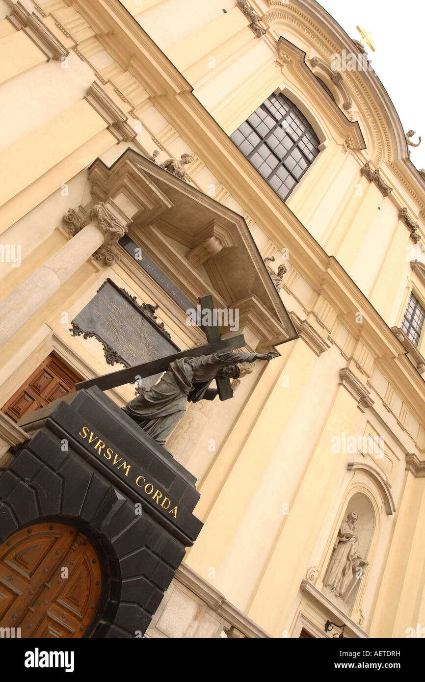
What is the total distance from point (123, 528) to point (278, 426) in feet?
16.2

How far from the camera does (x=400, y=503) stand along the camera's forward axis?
12.3m

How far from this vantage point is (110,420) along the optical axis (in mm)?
5480

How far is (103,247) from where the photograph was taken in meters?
8.34

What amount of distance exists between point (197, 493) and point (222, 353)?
1663 mm

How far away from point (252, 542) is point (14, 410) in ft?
14.5

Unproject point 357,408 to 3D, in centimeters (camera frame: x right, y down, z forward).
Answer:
(333, 155, 1187)

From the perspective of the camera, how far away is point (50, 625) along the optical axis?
535cm

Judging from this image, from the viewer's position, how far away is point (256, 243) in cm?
1046

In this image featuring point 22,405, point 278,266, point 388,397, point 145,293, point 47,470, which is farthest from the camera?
point 388,397

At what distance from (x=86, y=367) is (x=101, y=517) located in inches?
114

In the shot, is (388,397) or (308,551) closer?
(308,551)

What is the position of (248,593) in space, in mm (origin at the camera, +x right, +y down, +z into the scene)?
(568, 4034, 8250)

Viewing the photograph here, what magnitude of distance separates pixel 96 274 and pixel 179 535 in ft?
14.6

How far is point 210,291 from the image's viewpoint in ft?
32.3

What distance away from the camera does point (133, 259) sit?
8984 mm

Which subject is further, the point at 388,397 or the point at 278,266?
the point at 388,397

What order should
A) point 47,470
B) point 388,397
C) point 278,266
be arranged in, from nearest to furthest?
point 47,470
point 278,266
point 388,397

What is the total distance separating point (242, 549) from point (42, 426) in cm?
473

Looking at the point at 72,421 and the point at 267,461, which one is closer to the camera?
the point at 72,421

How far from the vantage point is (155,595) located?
5.49m

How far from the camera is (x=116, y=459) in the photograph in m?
5.41

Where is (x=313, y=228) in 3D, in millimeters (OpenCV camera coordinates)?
(2553, -2837, 13008)
